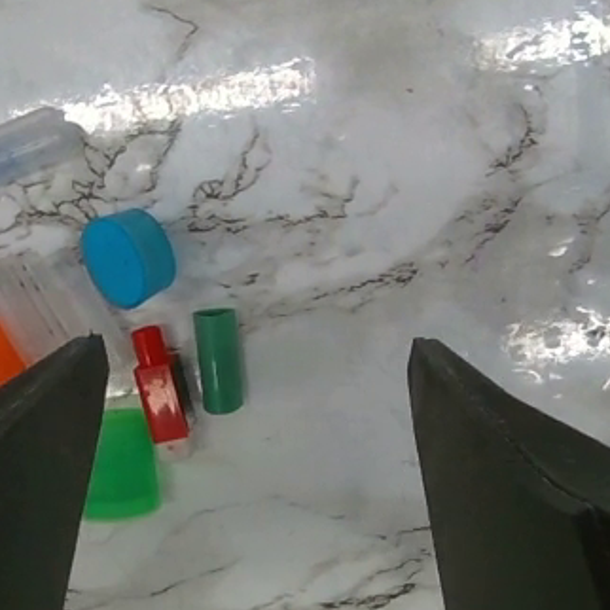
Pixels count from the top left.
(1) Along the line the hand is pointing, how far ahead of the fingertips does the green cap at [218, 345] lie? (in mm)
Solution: roughly 41 mm
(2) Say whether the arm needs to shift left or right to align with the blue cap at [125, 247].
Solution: left
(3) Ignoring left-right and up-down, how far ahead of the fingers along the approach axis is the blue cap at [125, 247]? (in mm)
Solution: roughly 48 mm
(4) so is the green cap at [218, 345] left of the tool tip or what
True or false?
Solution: true
